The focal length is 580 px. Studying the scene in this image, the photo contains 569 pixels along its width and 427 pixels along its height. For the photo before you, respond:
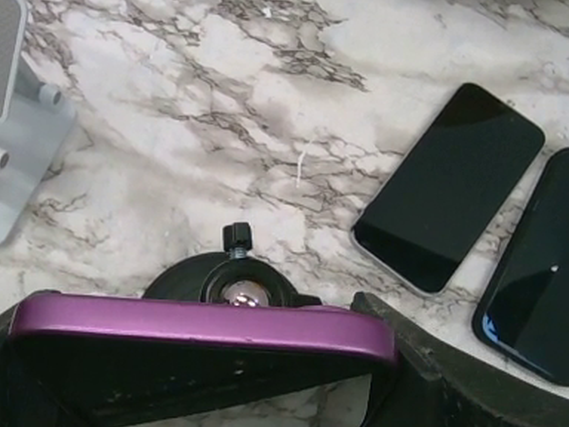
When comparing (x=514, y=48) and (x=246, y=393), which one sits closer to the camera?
(x=246, y=393)

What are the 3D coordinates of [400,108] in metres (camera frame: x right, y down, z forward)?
(0.080, -0.073, 0.417)

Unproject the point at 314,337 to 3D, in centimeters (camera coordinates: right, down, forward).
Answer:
(0.5, 2.1, 9.7)

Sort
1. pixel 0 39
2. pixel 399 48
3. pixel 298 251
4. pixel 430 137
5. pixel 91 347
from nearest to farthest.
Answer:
pixel 91 347, pixel 0 39, pixel 298 251, pixel 430 137, pixel 399 48

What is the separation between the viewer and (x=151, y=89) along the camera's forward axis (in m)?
0.40

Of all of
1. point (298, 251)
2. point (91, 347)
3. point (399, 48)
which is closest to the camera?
point (91, 347)

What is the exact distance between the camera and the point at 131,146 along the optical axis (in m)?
0.38

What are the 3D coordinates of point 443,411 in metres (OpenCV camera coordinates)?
(0.022, 0.028, 0.084)

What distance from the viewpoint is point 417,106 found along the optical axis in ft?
1.38

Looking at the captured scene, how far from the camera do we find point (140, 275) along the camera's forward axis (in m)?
0.36

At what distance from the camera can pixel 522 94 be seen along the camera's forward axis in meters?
0.43

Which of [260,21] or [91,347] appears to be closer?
[91,347]

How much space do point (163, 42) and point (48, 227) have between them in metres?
0.15

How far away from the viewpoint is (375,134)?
0.41 m

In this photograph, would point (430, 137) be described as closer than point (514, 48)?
Yes

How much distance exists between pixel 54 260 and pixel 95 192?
0.169 feet

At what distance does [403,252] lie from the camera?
37.9cm

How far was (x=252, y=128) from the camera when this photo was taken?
0.40 meters

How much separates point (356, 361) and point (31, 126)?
33.0 centimetres

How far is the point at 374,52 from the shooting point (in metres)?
0.43

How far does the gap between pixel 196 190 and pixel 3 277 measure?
0.13 m

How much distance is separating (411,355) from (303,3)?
37.4 cm

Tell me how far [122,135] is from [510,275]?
10.57 inches
